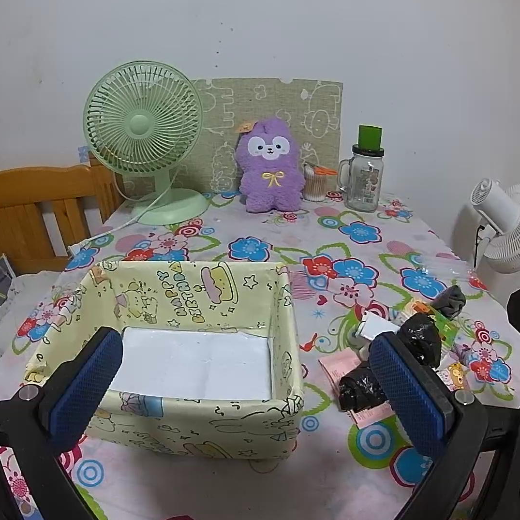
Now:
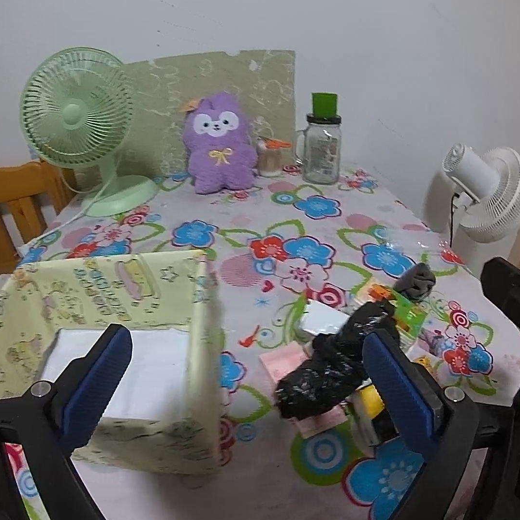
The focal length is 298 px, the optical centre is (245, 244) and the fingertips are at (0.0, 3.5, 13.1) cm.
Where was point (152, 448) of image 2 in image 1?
[247, 431]
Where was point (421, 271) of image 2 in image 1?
[454, 292]
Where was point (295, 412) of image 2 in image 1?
[354, 405]
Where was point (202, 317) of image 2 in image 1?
[292, 317]
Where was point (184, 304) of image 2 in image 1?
[258, 310]
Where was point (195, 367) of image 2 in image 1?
[294, 358]
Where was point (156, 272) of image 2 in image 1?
[238, 279]
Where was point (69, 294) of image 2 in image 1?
[146, 294]
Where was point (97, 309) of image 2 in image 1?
[174, 310]
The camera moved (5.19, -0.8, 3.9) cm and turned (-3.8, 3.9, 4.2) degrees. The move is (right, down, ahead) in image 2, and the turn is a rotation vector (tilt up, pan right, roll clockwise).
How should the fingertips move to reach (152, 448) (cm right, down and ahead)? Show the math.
Same point in image 1: (247, 431)
Lens distortion: too large to triangulate
Estimated depth: about 12.7 cm
Right of the camera: about -5.0 cm
Down from the camera: about 11.0 cm
Offset = (right, down, depth) - fingertips = (-5.0, 11.0, 12.7) - (0.0, 3.5, 13.1) = (-5.0, 7.5, -0.4) cm
Would the fingertips close on that exact spot? no
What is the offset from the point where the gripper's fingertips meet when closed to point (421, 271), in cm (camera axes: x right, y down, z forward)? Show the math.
Same point in image 1: (454, 292)
Lens distortion: too large to triangulate
Estimated depth: about 27.0 cm
Right of the camera: about 18.3 cm
Down from the camera: about 2.8 cm
Offset = (right, down, depth) - fingertips = (18.3, 2.8, 27.0) - (0.0, 3.5, 13.1) = (18.3, -0.7, 13.9) cm
Would the fingertips close on that exact spot? no
